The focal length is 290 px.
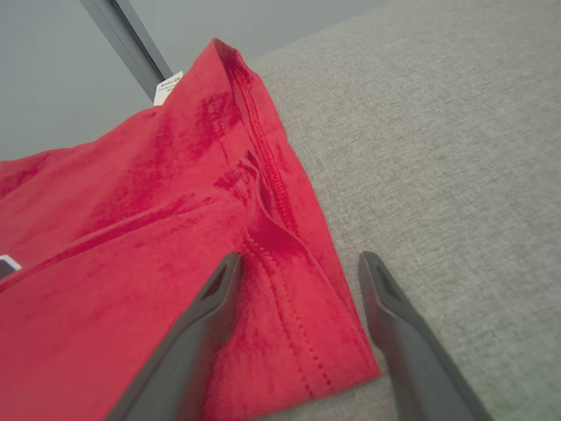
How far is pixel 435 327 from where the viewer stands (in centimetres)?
7.3

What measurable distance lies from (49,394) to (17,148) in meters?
0.697

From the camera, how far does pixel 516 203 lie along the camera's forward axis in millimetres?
89

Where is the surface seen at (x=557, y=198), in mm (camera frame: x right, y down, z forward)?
(88, -4, 85)

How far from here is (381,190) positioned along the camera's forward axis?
4.33 inches

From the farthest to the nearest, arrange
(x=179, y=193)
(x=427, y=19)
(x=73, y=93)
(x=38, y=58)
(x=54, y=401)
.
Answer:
(x=73, y=93), (x=38, y=58), (x=427, y=19), (x=179, y=193), (x=54, y=401)

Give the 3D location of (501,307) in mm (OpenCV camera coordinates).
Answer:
(59, 26, 71)

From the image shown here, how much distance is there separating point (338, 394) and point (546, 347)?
52 millimetres

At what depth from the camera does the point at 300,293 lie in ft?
0.294

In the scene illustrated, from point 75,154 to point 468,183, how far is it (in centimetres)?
24.0

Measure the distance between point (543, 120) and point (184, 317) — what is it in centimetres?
14.7

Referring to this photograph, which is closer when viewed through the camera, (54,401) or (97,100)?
(54,401)

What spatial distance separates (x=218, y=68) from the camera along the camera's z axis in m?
0.184

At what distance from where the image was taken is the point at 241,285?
0.317ft

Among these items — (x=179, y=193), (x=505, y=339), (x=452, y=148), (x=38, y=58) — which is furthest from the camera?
(x=38, y=58)

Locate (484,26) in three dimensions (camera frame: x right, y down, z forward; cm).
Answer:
(12.3, -11.1, 17.2)

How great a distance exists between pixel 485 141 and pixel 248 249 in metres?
0.101

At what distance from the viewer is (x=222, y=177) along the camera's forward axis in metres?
0.132

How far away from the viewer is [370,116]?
0.470 ft

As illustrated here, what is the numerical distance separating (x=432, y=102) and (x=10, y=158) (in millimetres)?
778

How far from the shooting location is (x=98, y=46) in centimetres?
51.3

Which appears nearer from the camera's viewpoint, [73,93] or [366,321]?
[366,321]

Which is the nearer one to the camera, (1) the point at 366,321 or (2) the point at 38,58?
(1) the point at 366,321
